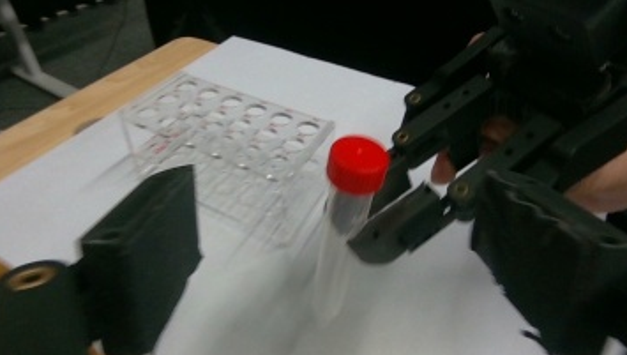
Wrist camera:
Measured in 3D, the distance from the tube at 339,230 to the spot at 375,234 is 0.014 metres.
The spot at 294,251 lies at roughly 0.300 metres from the camera.
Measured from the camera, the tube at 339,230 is 0.152 metres away.
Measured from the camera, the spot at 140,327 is 0.075 metres away.
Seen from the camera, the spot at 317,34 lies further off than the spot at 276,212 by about 0.801 metres.
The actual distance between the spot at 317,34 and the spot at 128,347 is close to 1.146 metres.
